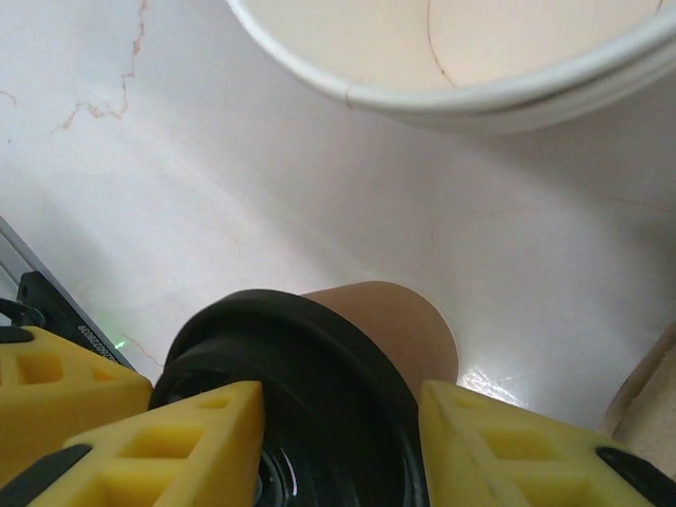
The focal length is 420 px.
- Tell me the distance between the camera and the lid at (297,360).
- 10 centimeters
- Tell me the distance between the camera and point (64,330).
- 32 centimeters
- Depth of point (290,277) from the viewer?
- 21 centimeters
- What is the direct line distance between the lid at (297,360) and point (499,263)?
- 10 centimeters
- Checking: how far is point (490,194) from my camera right now?
- 16 centimeters
- Length of the straight line joining point (490,194) and point (583,187)?
- 3 centimeters
